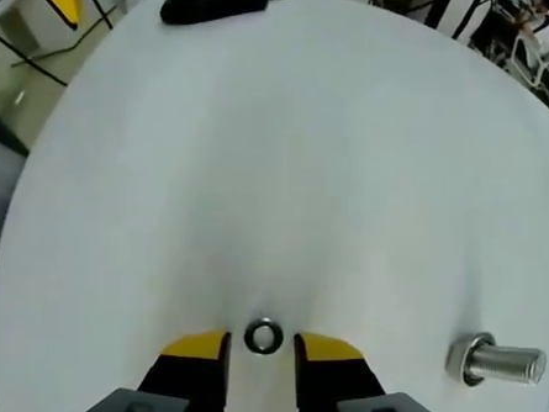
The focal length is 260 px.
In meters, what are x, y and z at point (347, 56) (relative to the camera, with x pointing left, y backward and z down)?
(-0.064, -0.192, -0.128)

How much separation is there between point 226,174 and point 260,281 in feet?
0.203

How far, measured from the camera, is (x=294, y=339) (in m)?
0.115

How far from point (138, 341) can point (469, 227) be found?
0.718 feet

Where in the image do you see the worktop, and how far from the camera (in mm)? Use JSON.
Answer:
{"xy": [316, 142], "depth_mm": 157}

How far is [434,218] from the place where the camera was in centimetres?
14.6

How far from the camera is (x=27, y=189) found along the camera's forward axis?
0.133 metres

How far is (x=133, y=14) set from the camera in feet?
0.698

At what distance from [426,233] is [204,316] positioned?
13.6 cm

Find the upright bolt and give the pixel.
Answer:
[495,359]

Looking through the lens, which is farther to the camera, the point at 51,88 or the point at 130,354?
the point at 51,88

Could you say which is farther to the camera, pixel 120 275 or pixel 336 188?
pixel 336 188

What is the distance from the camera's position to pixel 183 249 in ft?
0.422

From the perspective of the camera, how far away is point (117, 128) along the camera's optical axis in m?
0.153

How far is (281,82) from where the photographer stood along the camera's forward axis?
17.4cm

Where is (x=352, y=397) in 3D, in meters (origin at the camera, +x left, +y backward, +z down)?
(-0.025, -0.060, 0.056)

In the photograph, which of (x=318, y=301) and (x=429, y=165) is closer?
(x=318, y=301)

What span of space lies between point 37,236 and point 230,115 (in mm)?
157

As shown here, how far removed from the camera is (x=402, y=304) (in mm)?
127
